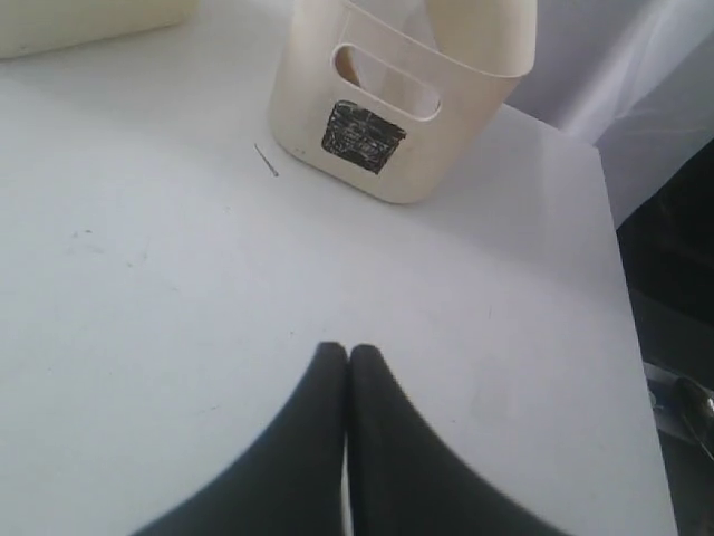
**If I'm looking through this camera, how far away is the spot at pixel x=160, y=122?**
46.1 cm.

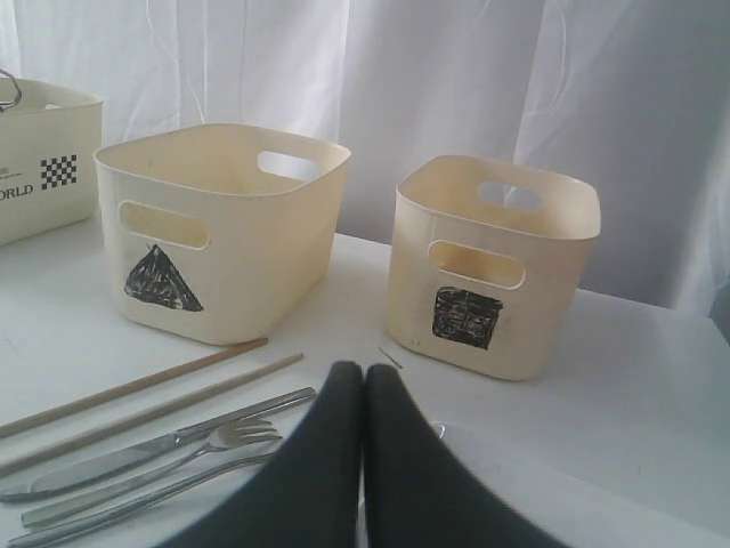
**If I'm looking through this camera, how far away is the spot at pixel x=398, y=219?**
51.5 cm.

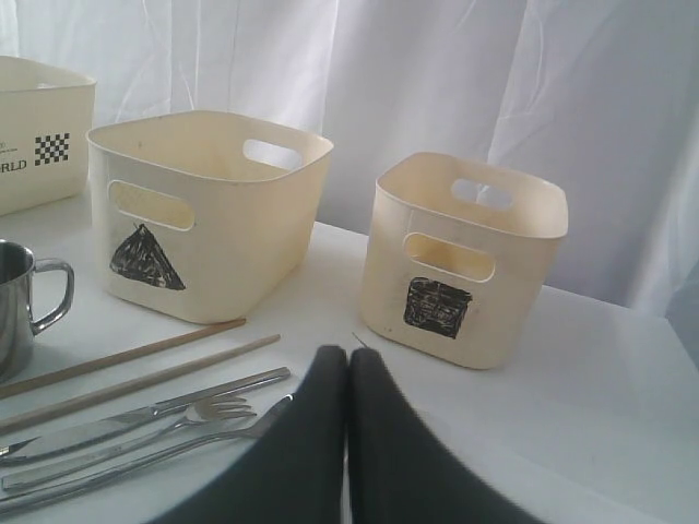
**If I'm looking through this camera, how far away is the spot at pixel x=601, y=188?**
75.2 cm.

